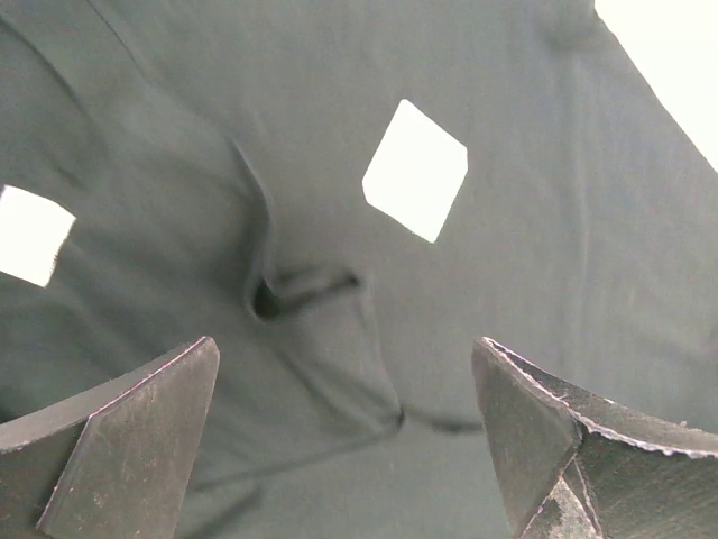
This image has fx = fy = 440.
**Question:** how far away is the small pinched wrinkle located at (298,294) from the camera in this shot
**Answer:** About 21.5 centimetres.

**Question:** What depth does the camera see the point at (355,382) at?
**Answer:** About 23.6 centimetres.

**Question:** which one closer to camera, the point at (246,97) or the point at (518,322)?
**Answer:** The point at (246,97).

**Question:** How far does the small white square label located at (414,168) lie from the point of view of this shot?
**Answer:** About 23.4 centimetres.

